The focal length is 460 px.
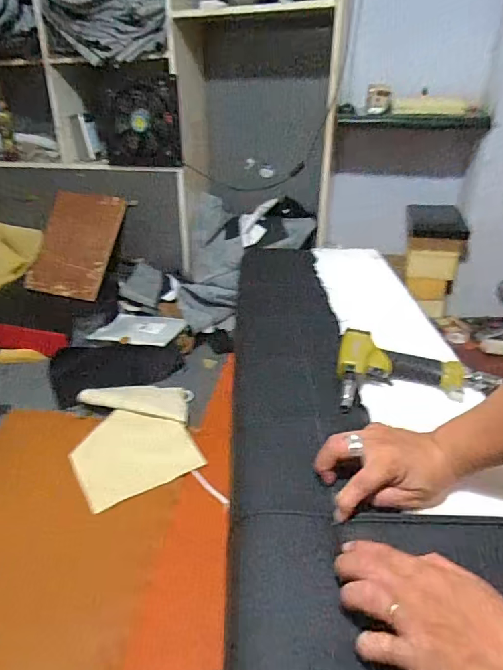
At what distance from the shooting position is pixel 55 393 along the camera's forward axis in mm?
1315

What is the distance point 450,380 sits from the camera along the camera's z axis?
2.249ft

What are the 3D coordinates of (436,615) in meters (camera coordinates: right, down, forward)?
(0.139, 0.213, 0.381)

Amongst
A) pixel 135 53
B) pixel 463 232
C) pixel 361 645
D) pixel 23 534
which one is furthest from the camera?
pixel 463 232

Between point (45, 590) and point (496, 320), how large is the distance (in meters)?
1.571

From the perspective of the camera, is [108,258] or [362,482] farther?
[108,258]

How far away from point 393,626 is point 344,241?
1.919m

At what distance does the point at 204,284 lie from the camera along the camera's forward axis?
168.5 centimetres

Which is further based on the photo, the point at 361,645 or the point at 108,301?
the point at 108,301

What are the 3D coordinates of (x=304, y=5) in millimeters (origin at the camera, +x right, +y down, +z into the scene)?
(151, -972, 1315)

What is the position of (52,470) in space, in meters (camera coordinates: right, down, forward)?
(-0.474, 0.319, 1.064)

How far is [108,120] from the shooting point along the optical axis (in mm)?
1583

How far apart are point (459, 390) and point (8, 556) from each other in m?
0.869

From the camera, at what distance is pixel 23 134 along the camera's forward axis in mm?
1763

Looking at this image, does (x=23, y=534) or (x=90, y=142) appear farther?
(x=90, y=142)

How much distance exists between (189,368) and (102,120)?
976mm

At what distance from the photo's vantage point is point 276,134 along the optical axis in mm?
1832

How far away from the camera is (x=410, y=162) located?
5.797ft

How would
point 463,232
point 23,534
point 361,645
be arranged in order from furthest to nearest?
point 463,232 → point 23,534 → point 361,645

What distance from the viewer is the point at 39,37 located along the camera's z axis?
1.468m

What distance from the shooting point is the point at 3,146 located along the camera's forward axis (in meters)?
1.771

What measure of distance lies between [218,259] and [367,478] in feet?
4.255

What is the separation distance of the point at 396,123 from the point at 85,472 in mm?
1472
